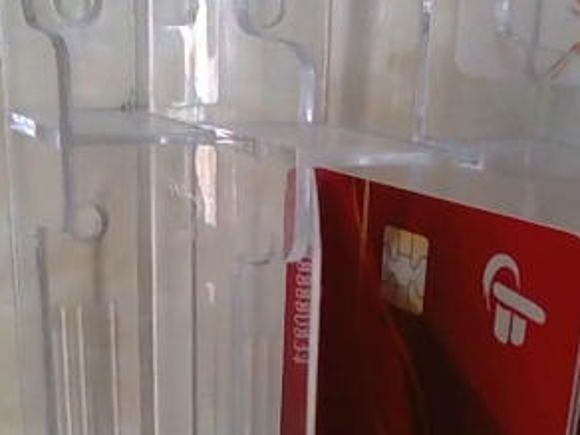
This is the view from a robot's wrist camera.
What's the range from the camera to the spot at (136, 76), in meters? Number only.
0.136
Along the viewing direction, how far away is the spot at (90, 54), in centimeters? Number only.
13.2
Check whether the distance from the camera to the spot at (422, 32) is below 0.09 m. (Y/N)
N
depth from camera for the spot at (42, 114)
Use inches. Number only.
5.2
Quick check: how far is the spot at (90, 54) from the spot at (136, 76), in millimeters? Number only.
8
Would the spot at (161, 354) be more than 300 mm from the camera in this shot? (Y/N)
N
